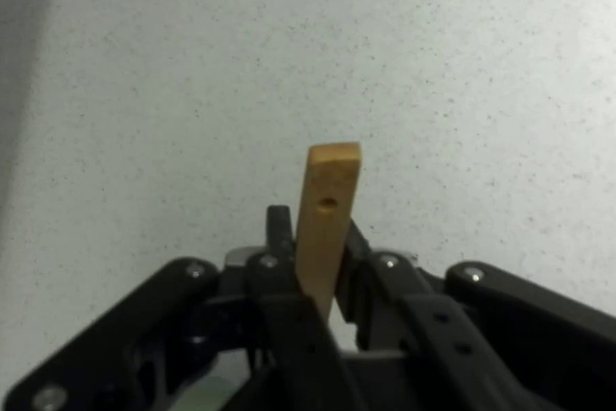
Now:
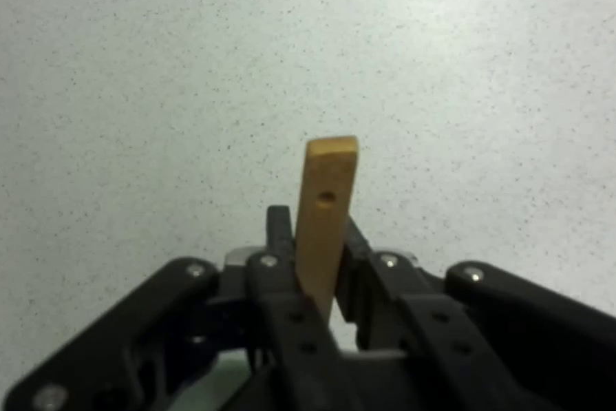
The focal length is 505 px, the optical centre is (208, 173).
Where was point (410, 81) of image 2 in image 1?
[562, 237]
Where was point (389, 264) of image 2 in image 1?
on the gripper
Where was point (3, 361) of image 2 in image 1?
[47, 343]
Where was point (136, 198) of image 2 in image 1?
[214, 245]
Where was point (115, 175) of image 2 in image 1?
[201, 214]
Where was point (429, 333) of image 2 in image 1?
on the gripper
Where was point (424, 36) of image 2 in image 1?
[601, 191]
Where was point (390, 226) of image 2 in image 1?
hidden
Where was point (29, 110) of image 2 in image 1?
[145, 120]
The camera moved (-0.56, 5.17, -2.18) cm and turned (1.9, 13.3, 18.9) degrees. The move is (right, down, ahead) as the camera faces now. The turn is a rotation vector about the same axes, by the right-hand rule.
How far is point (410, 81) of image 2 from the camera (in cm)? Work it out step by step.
Same point in image 1: (562, 237)
Lens distortion: small
Without the rotation = (562, 237) rotated by (-1.9, -13.3, -18.9) degrees = (415, 159)
Shift in y = 159 - 81 = 78 px
Pixels from centre = 159 - 173 = -14 px
Depth = (focal length · move down - pixels from centre · move ahead) / shift = (505 · 5.17 - (-14) · (-2.18)) / 78 = (2610.85 - 30.52) / 78 = 2580.33 / 78 = 33.1 cm
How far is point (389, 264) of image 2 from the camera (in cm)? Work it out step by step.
Same point in image 1: it moves with the camera, so can't triangulate
Estimated depth ≈ 12.5 cm
